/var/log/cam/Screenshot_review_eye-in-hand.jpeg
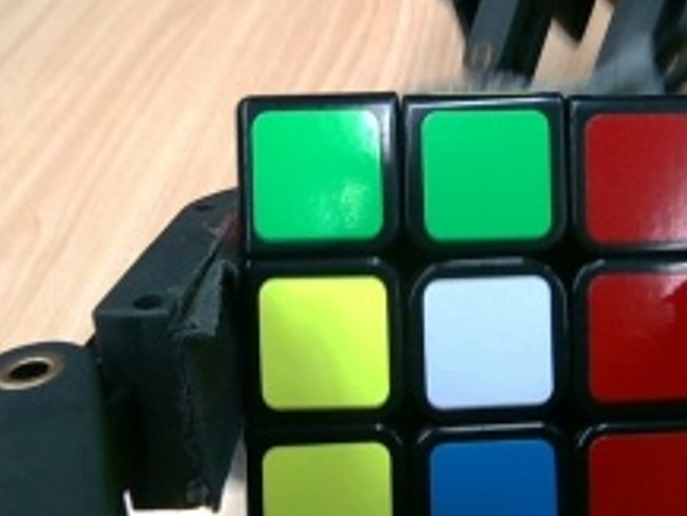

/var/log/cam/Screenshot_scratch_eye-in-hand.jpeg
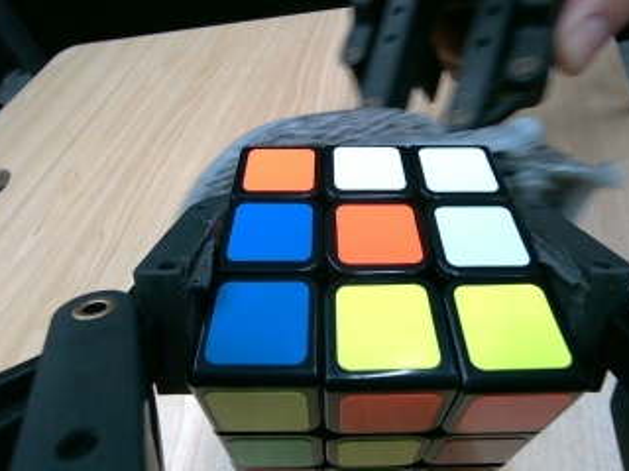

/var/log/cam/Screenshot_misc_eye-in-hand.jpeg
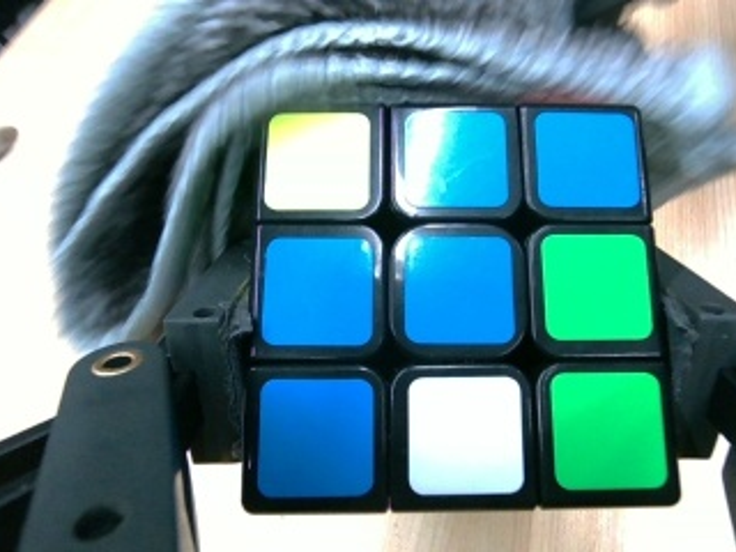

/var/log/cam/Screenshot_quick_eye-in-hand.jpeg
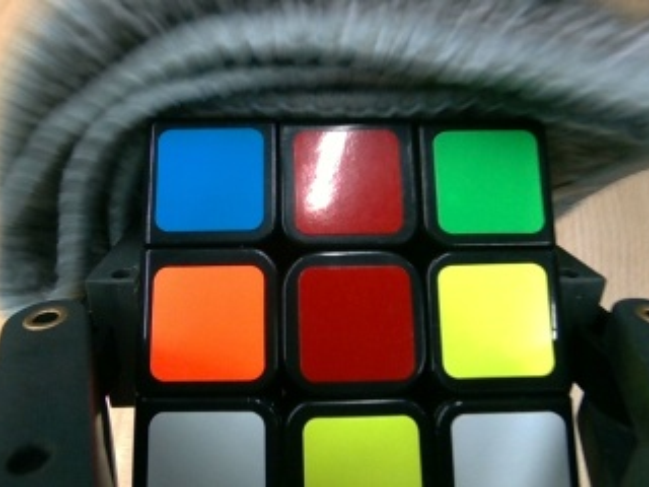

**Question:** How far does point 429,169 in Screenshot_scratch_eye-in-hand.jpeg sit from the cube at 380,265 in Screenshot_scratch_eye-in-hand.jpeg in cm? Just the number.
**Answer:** 2.7

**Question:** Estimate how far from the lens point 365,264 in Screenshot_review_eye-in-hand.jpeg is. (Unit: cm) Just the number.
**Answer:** 8.6

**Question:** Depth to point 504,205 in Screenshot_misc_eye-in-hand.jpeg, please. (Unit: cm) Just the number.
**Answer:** 8.2

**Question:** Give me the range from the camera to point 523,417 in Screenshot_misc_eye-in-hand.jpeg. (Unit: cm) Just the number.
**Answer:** 7.5

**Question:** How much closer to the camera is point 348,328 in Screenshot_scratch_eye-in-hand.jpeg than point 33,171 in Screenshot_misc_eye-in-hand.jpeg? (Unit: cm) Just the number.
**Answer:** 28.3

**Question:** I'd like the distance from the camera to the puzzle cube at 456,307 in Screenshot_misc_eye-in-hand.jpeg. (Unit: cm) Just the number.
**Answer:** 7.8

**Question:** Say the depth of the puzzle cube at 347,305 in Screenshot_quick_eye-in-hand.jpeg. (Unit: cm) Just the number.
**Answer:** 7.4

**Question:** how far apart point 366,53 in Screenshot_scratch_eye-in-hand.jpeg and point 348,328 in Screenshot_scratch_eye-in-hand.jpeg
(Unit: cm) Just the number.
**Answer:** 12.0

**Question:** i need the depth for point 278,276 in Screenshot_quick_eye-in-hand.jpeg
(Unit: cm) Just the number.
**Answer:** 7.6

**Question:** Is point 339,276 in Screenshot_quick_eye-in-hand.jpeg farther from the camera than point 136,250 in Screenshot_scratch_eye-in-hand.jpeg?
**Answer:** No.

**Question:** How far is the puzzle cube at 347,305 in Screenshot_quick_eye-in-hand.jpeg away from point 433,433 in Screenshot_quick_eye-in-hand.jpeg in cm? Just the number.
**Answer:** 2.4

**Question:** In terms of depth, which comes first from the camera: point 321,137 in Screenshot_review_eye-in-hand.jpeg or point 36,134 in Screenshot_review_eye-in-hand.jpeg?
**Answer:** point 321,137 in Screenshot_review_eye-in-hand.jpeg

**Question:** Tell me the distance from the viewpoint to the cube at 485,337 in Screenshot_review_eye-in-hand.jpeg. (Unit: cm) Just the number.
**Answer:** 8.5

